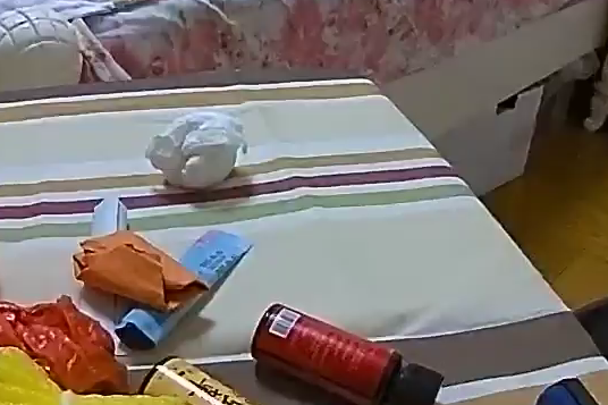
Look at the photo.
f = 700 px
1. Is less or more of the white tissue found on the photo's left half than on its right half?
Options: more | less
more
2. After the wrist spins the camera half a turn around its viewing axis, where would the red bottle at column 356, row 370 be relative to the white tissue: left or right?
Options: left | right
left
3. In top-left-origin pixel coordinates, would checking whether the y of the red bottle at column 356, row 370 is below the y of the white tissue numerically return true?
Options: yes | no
no
